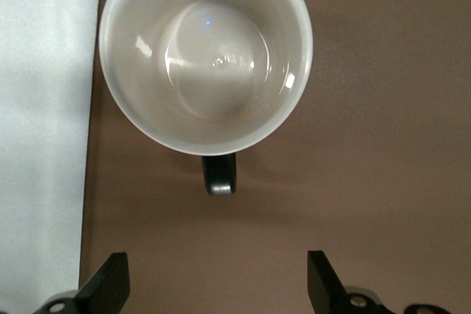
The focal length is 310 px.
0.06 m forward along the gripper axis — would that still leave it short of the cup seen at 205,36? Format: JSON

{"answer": false}

